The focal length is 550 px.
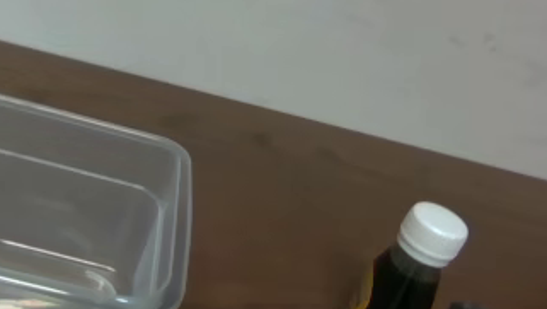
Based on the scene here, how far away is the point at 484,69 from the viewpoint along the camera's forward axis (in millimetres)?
645

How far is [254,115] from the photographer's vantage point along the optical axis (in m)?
0.607

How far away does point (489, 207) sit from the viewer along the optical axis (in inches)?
24.31

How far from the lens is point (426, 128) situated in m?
0.673

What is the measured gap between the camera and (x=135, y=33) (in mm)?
569

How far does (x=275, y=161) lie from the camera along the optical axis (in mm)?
540

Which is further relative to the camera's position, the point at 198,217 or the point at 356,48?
the point at 356,48

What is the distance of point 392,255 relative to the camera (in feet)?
1.029

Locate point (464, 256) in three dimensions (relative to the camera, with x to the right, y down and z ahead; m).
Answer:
(0.158, 0.087, 0.514)

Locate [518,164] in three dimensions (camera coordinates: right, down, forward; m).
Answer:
(0.280, 0.011, 0.714)

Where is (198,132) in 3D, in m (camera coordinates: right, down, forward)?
(-0.074, -0.022, 0.536)

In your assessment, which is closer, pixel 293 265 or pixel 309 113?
pixel 293 265

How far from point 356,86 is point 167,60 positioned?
0.210 metres

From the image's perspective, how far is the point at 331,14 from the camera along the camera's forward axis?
591 mm

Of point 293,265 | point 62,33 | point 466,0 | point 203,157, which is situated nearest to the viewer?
point 293,265

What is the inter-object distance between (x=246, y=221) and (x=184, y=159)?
0.172 meters

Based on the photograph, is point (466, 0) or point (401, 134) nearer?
point (466, 0)

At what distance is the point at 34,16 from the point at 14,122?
0.314 metres

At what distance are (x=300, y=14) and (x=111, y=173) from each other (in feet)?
1.130

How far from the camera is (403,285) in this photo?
30.9 cm

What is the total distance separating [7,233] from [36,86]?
0.740 feet

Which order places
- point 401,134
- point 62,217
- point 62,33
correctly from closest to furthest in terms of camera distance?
point 62,217, point 62,33, point 401,134

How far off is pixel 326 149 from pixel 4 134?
1.230ft
